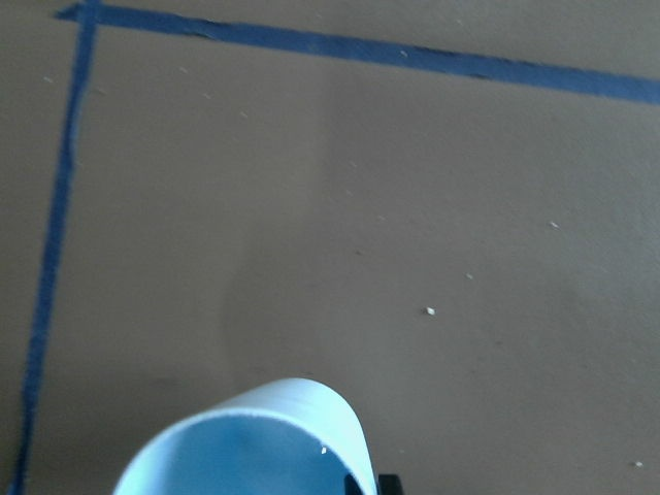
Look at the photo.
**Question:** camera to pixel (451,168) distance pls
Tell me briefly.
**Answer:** Looks like 21.5 centimetres.

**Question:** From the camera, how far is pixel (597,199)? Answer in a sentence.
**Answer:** It's roughly 20.7 centimetres from the lens.

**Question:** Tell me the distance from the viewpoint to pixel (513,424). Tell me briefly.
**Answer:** Around 21.3 centimetres.

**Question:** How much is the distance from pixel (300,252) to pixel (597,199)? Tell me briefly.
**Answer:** Roughly 13.3 centimetres in a straight line.

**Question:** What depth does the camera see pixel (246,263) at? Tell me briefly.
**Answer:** Roughly 22.8 centimetres.

